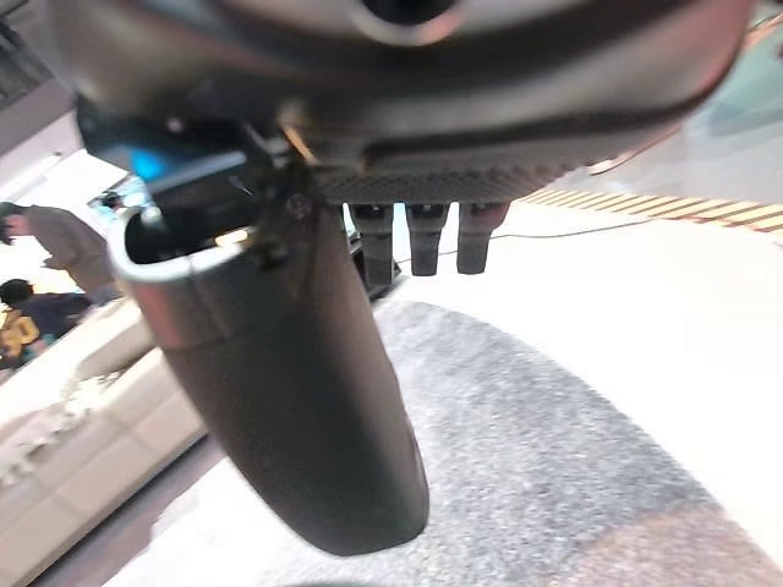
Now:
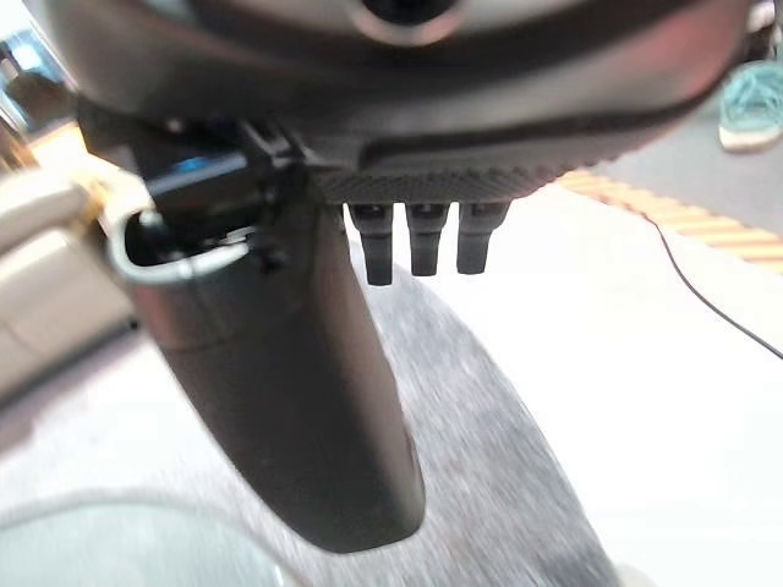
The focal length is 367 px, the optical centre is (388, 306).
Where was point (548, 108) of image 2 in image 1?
on the gripper
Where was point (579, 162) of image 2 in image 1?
on the gripper
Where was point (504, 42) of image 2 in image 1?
on the gripper
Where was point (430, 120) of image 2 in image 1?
on the gripper
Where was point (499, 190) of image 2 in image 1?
on the gripper
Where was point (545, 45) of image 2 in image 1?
on the gripper
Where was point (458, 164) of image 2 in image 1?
on the gripper
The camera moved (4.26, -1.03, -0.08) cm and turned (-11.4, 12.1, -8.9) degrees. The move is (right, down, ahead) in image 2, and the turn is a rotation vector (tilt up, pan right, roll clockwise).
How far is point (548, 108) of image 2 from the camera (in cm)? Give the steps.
In image 1: it moves with the camera, so can't triangulate
Depth by eye ≈ 4.5 cm
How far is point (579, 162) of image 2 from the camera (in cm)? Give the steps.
In image 1: it moves with the camera, so can't triangulate
Depth by eye ≈ 5.4 cm
